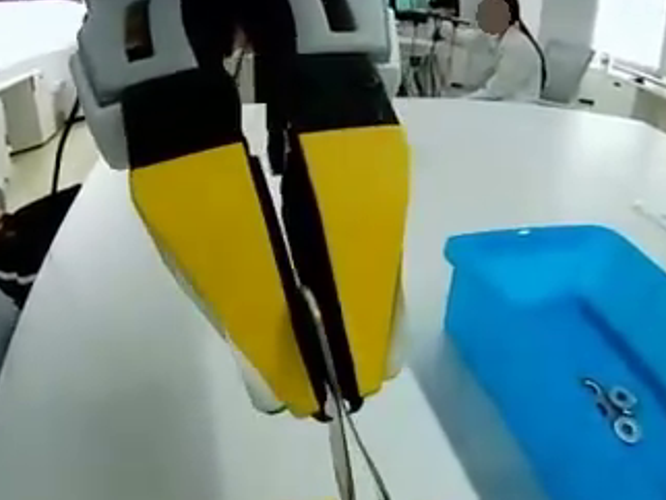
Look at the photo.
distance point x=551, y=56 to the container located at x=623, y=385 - 2.378 m
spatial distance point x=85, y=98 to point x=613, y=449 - 0.172 m
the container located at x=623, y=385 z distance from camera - 0.188 m
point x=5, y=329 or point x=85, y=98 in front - Point x=85, y=98
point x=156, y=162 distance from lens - 0.071 m
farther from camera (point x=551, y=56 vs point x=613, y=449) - Point x=551, y=56
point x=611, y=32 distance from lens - 3.687 m
